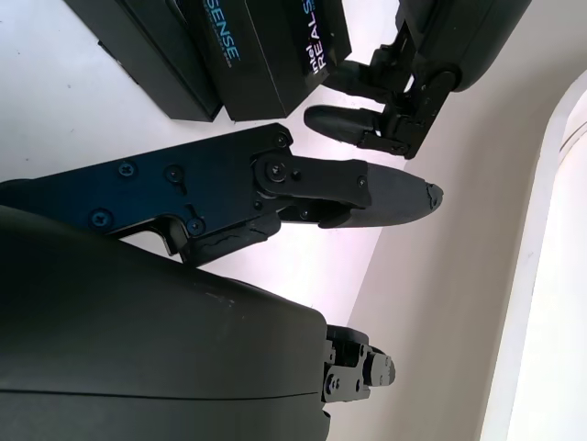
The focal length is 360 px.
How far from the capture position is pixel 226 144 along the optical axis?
0.278 feet

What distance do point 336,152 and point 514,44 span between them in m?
0.666

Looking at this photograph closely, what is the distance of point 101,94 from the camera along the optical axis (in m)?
0.190

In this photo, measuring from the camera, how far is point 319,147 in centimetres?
43.7

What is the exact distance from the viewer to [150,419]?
5.8 cm

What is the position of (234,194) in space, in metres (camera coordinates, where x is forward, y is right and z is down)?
(0.085, -0.016, -0.006)

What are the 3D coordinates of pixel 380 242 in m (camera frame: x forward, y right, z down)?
(0.745, 0.162, 0.043)

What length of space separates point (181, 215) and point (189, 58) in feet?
0.465

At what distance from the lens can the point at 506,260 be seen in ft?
2.272

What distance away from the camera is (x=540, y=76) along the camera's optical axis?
0.807 meters

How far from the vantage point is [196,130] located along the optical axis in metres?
0.256

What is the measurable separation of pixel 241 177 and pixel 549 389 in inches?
30.38

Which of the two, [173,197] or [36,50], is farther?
[36,50]

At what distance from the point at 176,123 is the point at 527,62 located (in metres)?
0.894

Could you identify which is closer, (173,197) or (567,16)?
(173,197)

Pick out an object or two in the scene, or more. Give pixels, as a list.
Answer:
- lid (261, 55)

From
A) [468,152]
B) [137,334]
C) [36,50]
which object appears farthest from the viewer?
[468,152]

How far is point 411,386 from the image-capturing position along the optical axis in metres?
0.661
